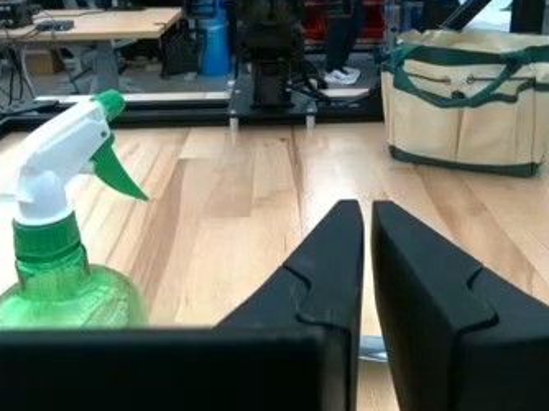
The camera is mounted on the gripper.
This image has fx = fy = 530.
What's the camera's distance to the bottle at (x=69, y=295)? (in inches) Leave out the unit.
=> 10.3
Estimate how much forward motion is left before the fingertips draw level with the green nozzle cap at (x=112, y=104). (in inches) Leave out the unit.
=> 7.2
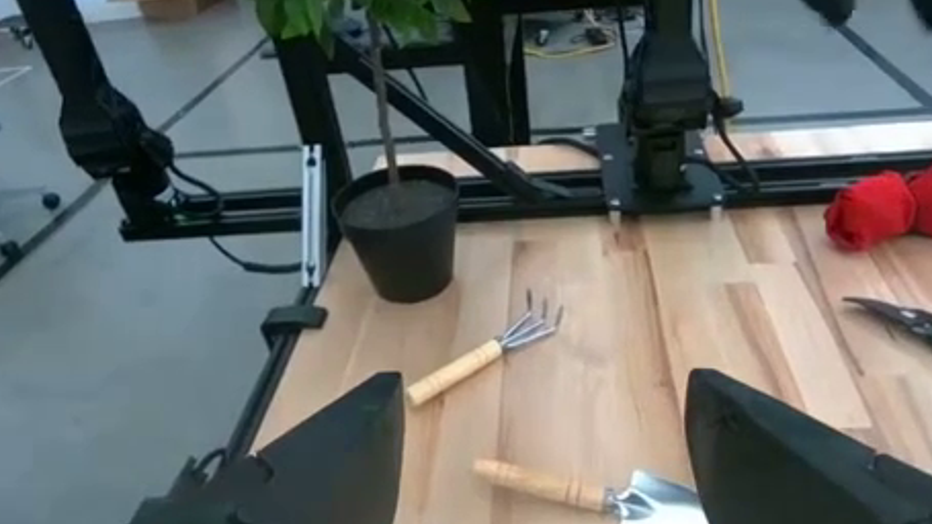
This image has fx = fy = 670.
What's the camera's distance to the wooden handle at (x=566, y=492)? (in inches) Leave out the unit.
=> 17.5
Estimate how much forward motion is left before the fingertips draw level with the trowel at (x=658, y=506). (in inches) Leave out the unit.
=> 10.2
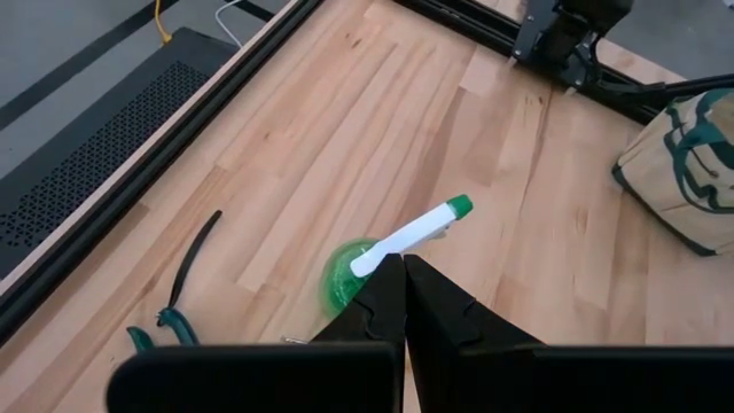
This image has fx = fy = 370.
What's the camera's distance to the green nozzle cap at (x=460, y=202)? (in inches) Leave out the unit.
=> 10.2
